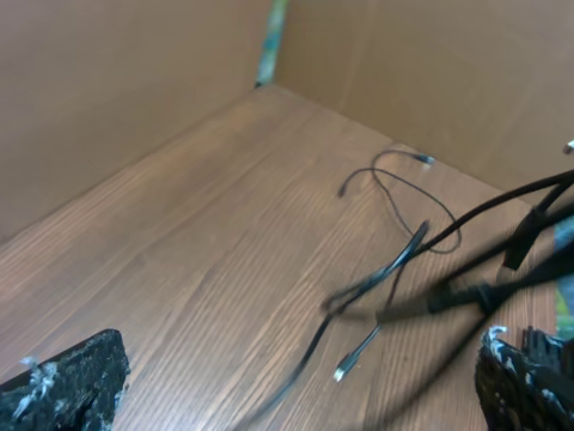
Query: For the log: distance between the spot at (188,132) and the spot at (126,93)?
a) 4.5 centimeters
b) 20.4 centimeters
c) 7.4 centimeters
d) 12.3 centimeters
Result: b
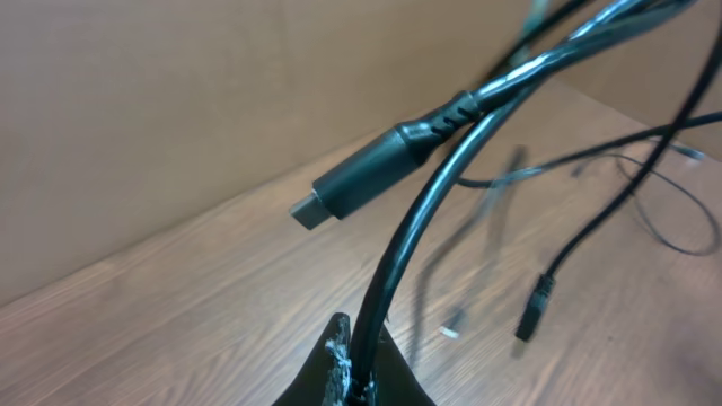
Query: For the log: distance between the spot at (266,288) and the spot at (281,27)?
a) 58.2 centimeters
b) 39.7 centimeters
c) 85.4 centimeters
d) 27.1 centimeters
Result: b
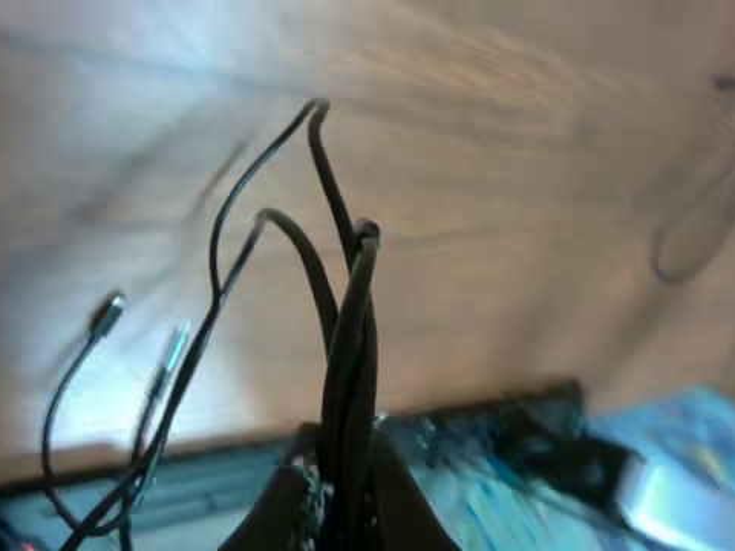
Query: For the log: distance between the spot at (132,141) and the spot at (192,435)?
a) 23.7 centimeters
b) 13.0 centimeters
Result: a
